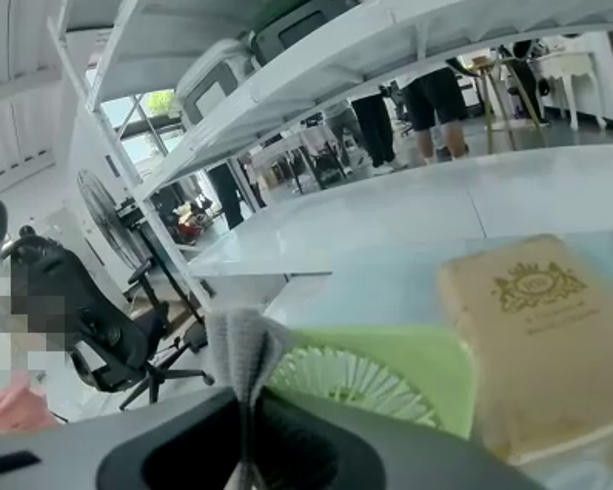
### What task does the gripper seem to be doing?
Handling a grey cloth

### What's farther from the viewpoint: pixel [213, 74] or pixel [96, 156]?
pixel [96, 156]

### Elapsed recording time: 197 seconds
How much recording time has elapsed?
197 seconds

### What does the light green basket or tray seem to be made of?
Plastic

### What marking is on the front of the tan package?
A gold crest-like emblem with lettering

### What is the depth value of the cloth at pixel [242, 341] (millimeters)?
92mm

